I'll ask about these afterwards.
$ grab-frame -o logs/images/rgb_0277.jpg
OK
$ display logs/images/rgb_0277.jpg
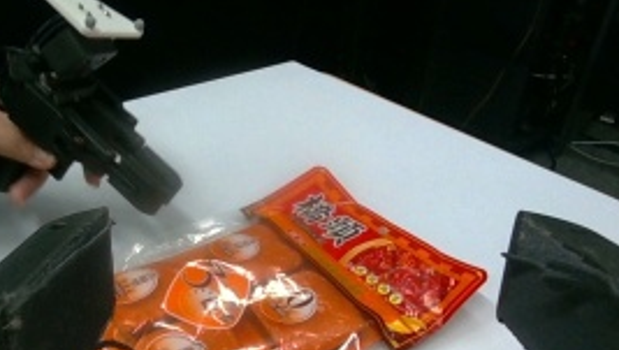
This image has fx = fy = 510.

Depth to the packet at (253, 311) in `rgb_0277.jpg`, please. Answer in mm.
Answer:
Around 309 millimetres.
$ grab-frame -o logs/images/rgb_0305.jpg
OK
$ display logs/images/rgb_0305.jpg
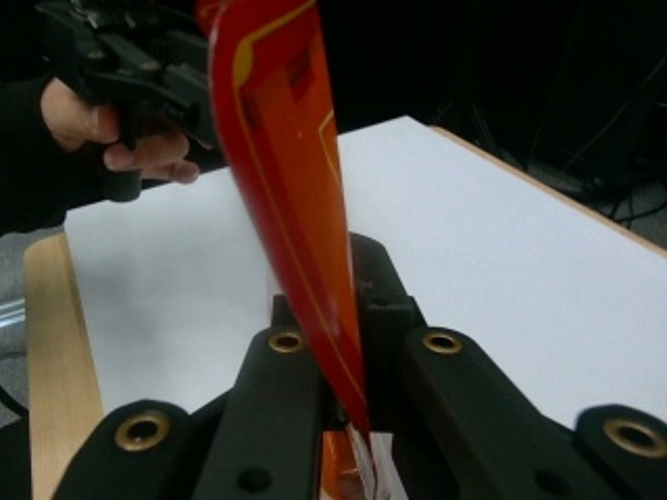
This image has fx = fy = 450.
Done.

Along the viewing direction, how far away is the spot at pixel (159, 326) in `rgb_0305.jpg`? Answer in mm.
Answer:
Depth: 378 millimetres.
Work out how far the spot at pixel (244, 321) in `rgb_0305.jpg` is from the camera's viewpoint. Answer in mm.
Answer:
It's 383 millimetres away.
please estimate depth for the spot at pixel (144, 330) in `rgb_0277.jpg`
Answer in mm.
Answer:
Close to 287 millimetres.
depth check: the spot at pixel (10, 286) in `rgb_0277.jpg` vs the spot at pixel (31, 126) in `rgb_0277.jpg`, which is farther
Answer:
The spot at pixel (31, 126) in `rgb_0277.jpg` is further away.
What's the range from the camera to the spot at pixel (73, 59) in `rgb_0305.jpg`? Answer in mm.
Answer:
Depth: 192 millimetres.
